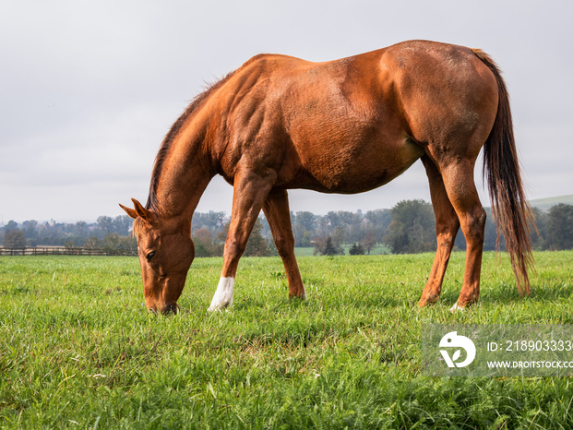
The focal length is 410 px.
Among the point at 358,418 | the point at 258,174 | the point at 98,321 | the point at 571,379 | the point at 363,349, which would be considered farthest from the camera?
the point at 258,174

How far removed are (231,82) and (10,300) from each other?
12.9ft

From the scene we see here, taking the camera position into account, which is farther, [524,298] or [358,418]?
[524,298]

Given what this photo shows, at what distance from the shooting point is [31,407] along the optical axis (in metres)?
2.02

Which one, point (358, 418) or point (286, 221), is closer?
point (358, 418)

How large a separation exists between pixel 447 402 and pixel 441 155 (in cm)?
293

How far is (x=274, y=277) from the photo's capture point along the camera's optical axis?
783cm

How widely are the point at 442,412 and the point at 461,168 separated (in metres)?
2.96

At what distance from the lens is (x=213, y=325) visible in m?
3.51

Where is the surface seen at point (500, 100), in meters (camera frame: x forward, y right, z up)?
(4.66, 2.42, 1.30)

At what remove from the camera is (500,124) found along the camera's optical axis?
4681 mm

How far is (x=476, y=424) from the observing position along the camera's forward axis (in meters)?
1.93

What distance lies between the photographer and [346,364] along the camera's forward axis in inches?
96.3

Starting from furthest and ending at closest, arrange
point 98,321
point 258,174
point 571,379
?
point 258,174 → point 98,321 → point 571,379

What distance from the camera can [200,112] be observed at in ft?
16.7

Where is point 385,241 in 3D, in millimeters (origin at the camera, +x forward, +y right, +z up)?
(80154, 19342, -5159)

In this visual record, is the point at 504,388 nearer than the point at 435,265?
Yes

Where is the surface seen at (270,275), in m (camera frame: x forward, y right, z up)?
(8.14, -0.32, -1.21)

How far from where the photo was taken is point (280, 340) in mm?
3180

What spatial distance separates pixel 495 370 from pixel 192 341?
2.04 m

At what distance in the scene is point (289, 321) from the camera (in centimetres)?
337

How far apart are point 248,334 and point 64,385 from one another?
1.34 metres

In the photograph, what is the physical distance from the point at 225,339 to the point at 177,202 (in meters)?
2.22
